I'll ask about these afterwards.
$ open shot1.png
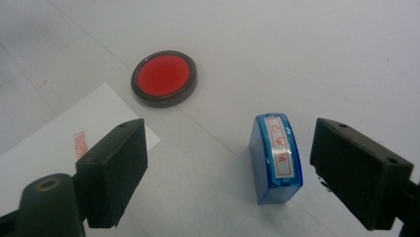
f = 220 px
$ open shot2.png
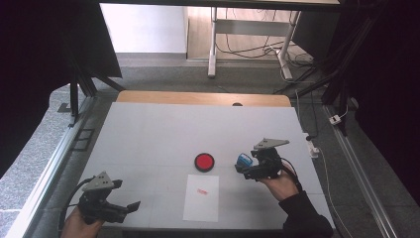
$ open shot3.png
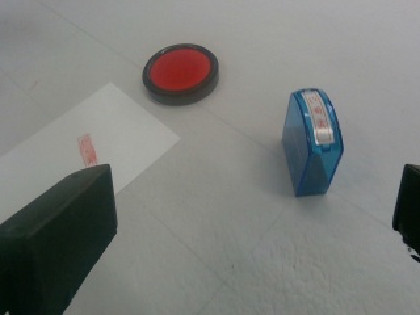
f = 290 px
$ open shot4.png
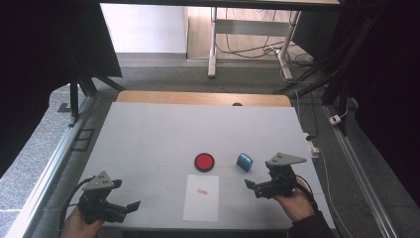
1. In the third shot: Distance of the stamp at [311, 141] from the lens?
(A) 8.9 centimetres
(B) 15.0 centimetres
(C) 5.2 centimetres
(B)
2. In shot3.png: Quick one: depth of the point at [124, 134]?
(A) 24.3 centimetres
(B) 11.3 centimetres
(A)
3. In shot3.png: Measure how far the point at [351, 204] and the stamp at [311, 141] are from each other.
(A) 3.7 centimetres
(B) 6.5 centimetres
(B)
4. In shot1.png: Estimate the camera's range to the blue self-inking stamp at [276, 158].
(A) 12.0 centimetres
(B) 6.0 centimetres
(A)
